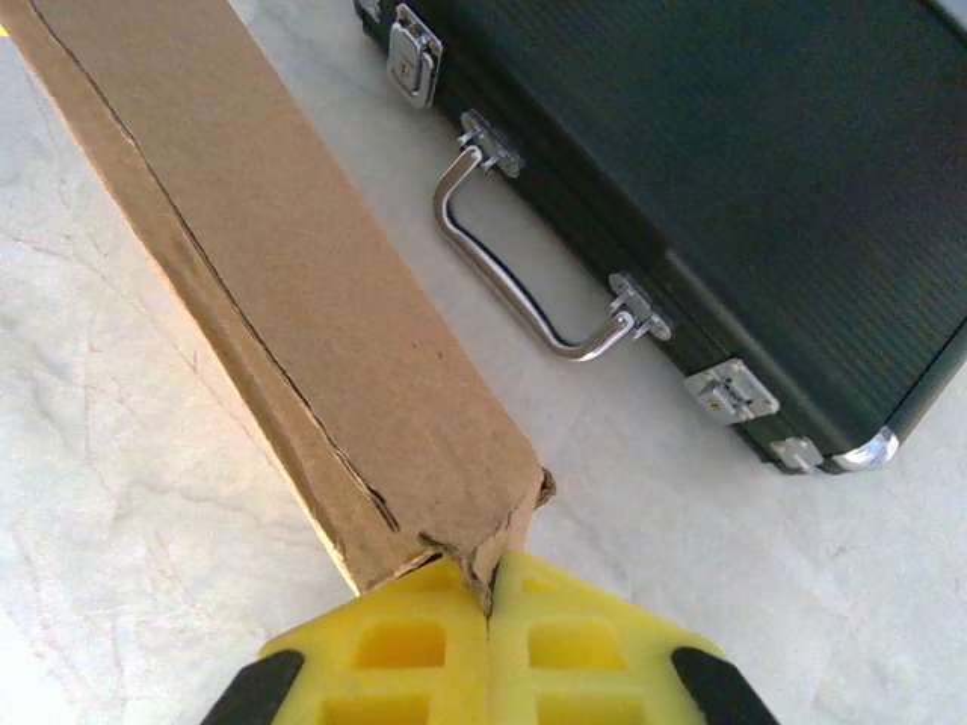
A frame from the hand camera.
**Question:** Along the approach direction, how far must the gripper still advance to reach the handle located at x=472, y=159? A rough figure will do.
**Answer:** Around 0.20 m forward.

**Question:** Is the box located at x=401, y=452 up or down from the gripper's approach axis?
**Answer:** For pointing at the box located at x=401, y=452, the required vertical shift in the gripper's own frame is up.

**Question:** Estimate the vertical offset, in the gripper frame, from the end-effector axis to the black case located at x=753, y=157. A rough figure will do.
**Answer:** Looks like 0.04 m up.

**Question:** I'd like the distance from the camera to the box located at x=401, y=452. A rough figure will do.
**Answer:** 0.09 m from the camera.

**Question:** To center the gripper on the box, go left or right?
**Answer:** For the box, it's left.

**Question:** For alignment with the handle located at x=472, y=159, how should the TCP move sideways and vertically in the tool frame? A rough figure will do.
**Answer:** Move the gripper 0.00 m left and 0.04 m up.

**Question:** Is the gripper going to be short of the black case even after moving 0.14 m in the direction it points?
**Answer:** yes

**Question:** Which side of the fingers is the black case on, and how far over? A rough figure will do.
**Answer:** It's 0.11 m right.

